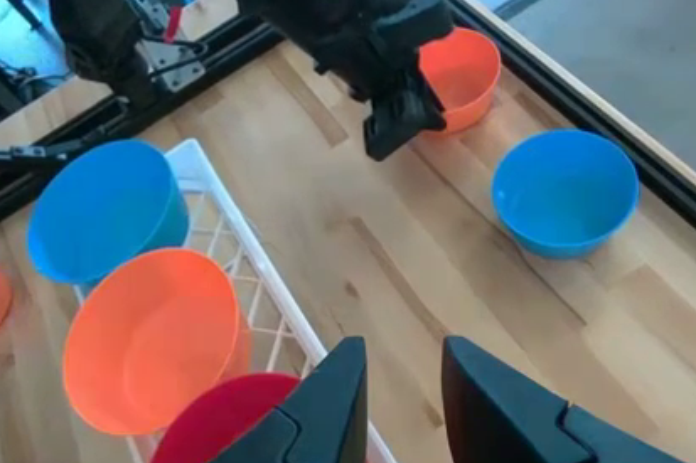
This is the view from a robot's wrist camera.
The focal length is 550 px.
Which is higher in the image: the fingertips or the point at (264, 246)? The point at (264, 246) is higher in the image.
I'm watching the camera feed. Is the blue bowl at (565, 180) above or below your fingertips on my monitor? In the image, the blue bowl at (565, 180) is above the fingertips.
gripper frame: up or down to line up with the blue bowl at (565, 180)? It's down.
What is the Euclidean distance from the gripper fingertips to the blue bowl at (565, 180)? It's 44.6cm.
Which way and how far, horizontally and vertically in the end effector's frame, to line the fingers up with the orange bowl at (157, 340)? Shift 15.0cm left and 11.7cm down.
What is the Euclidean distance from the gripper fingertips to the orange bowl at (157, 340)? It's 30.1cm.
